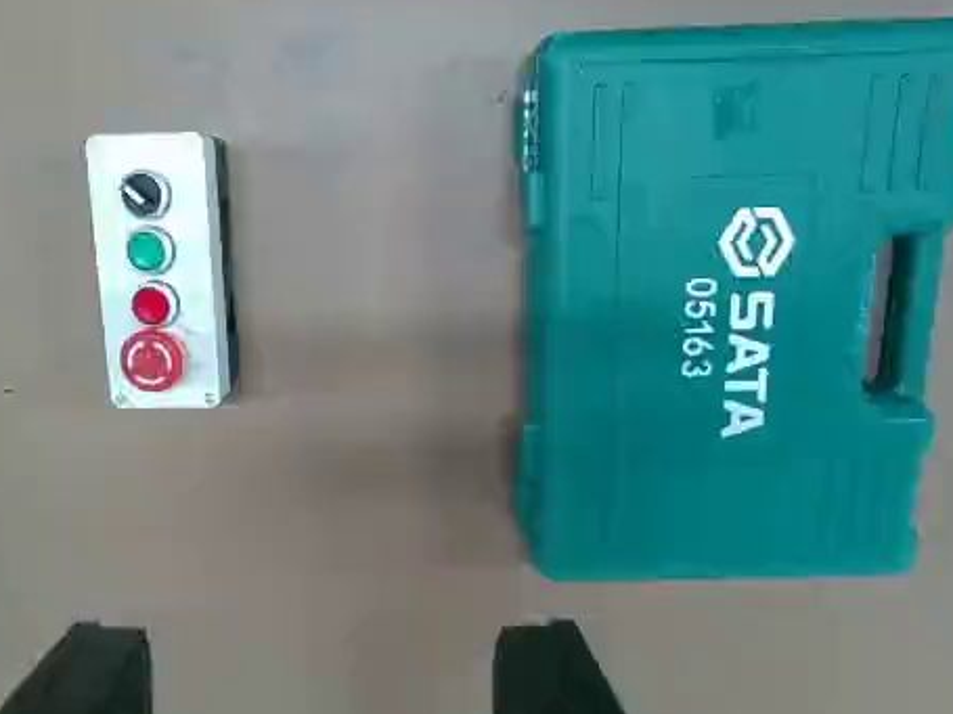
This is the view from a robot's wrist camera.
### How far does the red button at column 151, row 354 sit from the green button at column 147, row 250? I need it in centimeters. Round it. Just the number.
6

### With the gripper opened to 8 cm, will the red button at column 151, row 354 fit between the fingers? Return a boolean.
true

